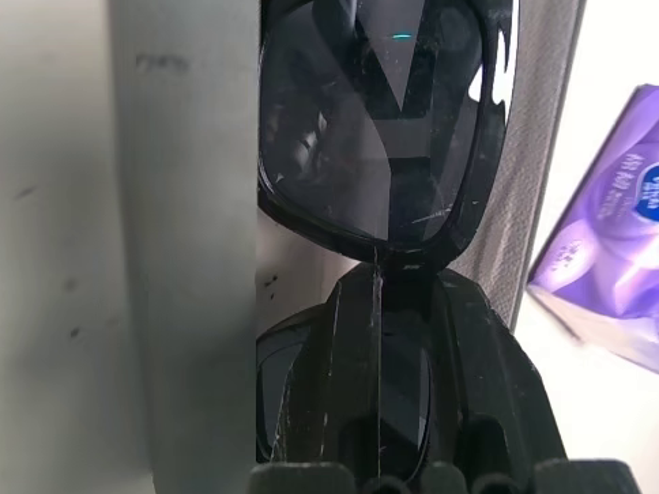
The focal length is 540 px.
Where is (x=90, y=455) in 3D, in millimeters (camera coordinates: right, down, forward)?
(-61, 53, 139)

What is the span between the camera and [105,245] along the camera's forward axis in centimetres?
12.2

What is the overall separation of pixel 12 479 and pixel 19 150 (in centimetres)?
7.8

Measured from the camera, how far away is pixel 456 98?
4.18 inches

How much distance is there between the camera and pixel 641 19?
0.789ft

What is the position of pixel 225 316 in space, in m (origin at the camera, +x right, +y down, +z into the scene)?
(-0.023, 0.016, 0.122)

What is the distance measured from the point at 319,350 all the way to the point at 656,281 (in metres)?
0.192

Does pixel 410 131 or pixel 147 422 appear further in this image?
pixel 147 422

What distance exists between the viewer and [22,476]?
0.130m

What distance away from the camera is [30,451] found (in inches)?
5.06

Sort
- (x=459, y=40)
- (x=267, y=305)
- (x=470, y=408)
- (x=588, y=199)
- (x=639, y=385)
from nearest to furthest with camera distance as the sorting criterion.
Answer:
(x=470, y=408), (x=459, y=40), (x=267, y=305), (x=588, y=199), (x=639, y=385)

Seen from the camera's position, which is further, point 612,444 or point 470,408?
point 612,444

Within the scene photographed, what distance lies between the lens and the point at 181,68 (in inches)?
3.91

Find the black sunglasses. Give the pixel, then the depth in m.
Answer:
(388, 116), 0.108 m

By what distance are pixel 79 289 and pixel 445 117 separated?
0.088 m

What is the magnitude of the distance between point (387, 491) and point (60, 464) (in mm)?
105

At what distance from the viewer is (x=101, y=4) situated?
103 mm

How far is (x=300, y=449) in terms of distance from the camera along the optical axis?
0.262 feet
